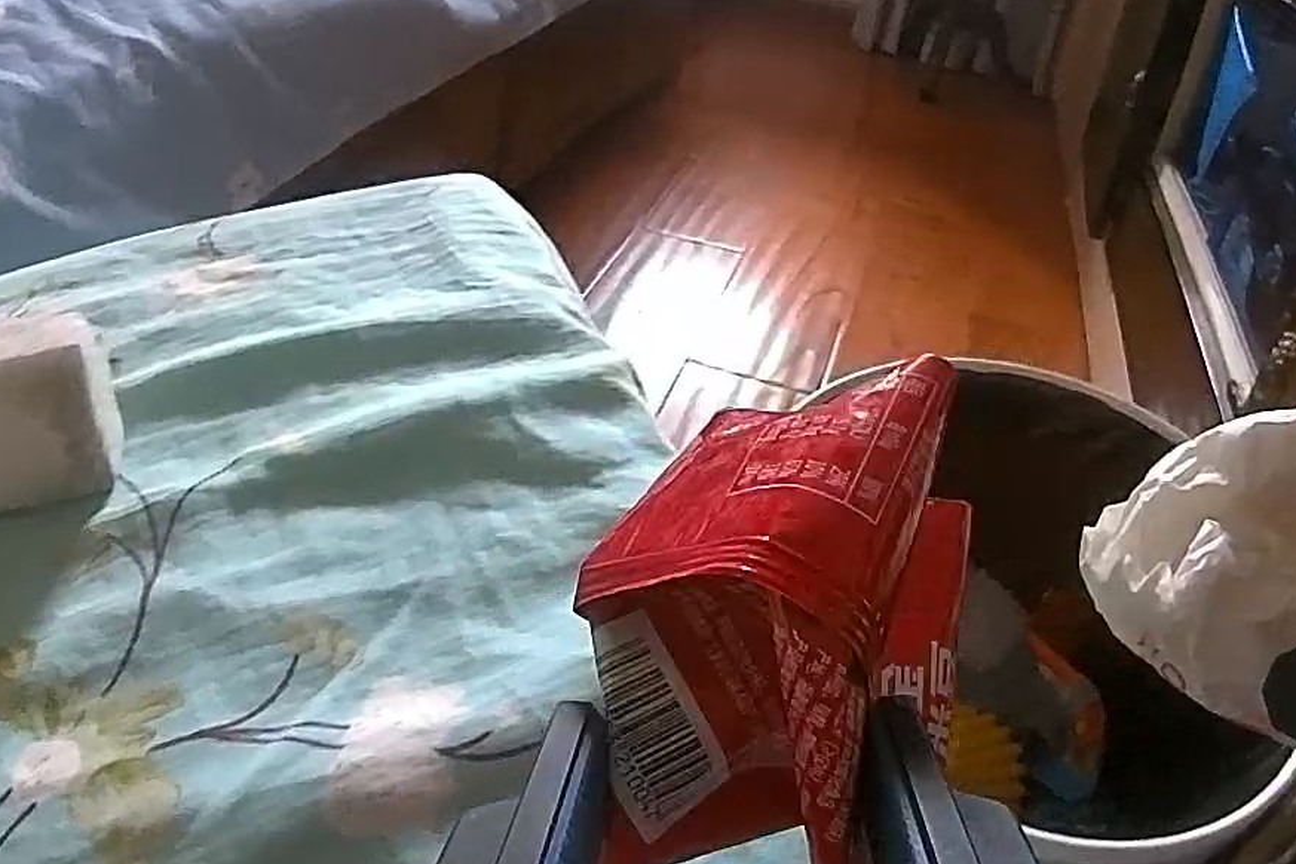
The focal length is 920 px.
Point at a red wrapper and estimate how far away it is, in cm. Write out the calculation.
Position in the image: (734, 604)
Opposite edges: (593, 627), (872, 664)
Span in the image = sqrt((872 - 593)^2 + (664 - 627)^2) = 281 px
Physical span: about 3.4 cm
Distance = focal length * physical span / span in the image = 920 * 3.4 / 281 = 11.1 cm
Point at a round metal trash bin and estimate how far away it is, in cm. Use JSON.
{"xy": [1038, 450], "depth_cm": 35.3}
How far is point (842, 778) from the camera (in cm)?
10.3
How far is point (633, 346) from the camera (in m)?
1.117
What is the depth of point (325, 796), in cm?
16.8
